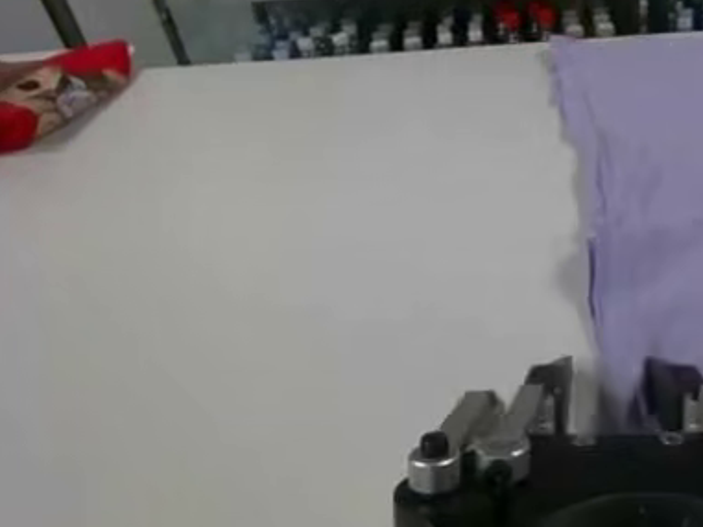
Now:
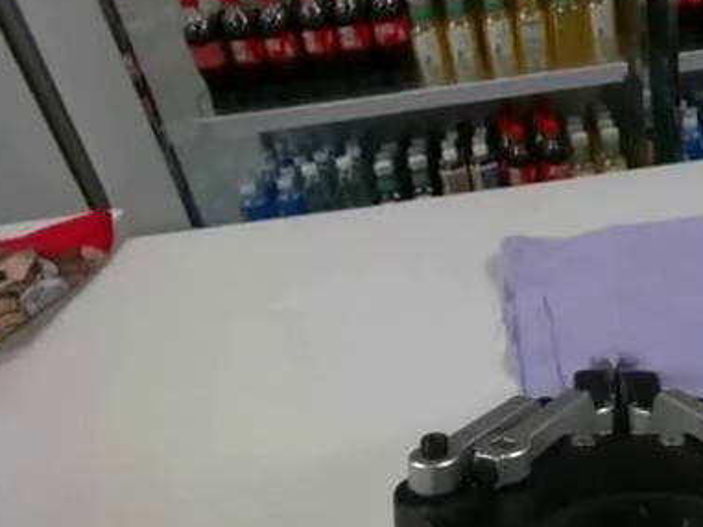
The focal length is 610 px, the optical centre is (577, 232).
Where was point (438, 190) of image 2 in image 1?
hidden
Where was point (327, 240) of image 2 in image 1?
[332, 78]
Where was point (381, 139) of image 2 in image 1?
[377, 19]
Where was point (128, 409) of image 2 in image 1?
[165, 191]
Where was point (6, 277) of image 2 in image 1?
[39, 85]
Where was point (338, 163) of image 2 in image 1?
[334, 39]
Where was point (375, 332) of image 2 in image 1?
[378, 146]
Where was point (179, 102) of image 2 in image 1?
out of view
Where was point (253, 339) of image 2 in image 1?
[270, 148]
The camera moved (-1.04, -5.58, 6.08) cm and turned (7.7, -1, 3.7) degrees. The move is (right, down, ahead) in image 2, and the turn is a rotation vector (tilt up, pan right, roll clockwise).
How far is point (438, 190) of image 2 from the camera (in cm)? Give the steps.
In image 1: hidden, so can't triangulate
Depth ≈ 140.7 cm
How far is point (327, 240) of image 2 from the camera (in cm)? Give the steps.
In image 1: (332, 78)
Lens distortion: small
Without the rotation = (332, 78) rotated by (-7.7, 1, -3.7) degrees = (343, 179)
Shift in y = 179 − 240 = -61 px
Pixels from centre = 179 − 232 = -53 px
Depth = (focal length × move down − pixels from centre × move ahead) ÷ shift = (610 × (-5.58) − (-53) × 6.08) ÷ (-61) = (-3403.8 − (-322.24)) ÷ (-61) = -3081.56 ÷ (-61) = 50.5 cm
